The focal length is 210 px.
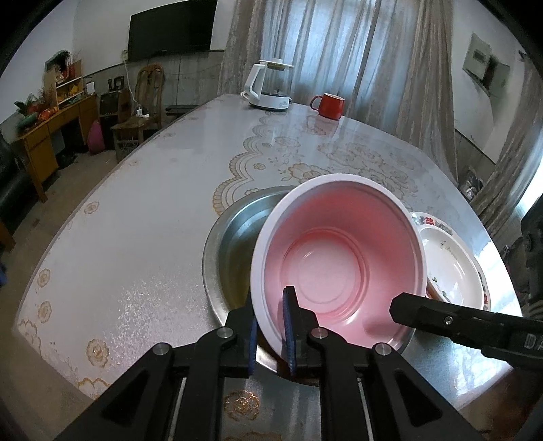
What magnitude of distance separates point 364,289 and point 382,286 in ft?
0.045

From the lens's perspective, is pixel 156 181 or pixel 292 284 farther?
pixel 156 181

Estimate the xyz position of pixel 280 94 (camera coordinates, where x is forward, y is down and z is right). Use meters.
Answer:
(0.545, -0.449, 0.033)

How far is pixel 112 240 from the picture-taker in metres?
0.182

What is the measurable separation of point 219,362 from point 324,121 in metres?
0.712

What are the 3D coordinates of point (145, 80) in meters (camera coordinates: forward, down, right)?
(1.370, -1.588, -1.267)

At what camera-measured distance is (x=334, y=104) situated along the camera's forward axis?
598 millimetres

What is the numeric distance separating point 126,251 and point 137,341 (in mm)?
96

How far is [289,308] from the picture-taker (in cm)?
9.4

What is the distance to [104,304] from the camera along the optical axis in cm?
13.7

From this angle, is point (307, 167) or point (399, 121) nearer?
point (307, 167)

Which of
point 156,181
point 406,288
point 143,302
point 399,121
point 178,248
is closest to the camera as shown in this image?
point 406,288

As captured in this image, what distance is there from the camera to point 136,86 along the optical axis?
140.7 cm

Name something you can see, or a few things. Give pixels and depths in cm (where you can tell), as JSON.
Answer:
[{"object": "red mug", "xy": [329, 105], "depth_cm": 60.6}, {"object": "steel basin", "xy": [217, 271], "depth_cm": 12.6}, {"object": "white kettle", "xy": [269, 88], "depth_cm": 53.2}, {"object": "flowered tablecloth", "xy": [135, 237], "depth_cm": 19.1}, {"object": "flowered white plate", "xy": [451, 267]}]

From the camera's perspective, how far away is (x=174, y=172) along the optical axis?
276 millimetres

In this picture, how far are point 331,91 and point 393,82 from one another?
1.926 feet

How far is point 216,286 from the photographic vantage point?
11.9cm

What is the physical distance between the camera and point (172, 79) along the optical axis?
4.810 feet
